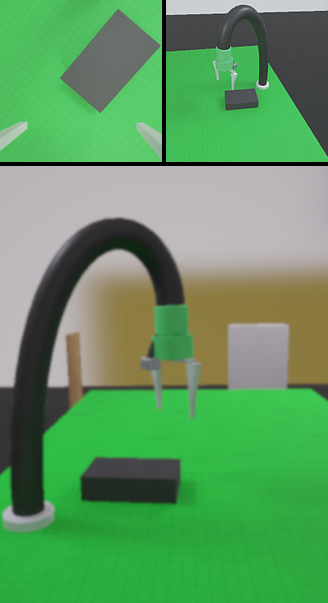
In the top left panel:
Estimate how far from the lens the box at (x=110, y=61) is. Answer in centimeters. From the viewpoint of this photo, the box at (x=110, y=61) is 19.3 cm away.
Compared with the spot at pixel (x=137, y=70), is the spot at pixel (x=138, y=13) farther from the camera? yes
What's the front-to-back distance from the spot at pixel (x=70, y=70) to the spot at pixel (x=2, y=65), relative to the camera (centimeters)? The offset in depth of the spot at pixel (x=2, y=65) relative to the spot at pixel (x=70, y=70) is 8.3 cm.
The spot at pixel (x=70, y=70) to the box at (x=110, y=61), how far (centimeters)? Taking depth into account, the spot at pixel (x=70, y=70) and the box at (x=110, y=61) are 8.7 cm apart.
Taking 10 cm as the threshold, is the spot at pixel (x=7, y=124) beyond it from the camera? yes
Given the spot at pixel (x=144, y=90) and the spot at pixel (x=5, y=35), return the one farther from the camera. Seen from the camera, of the spot at pixel (x=144, y=90) and the spot at pixel (x=5, y=35) the further one is the spot at pixel (x=5, y=35).
